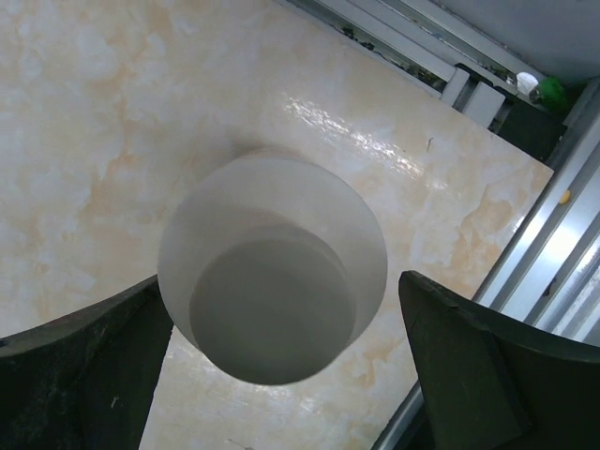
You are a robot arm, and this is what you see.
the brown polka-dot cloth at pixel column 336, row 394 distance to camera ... Can't see any brown polka-dot cloth.
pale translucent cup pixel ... column 272, row 234
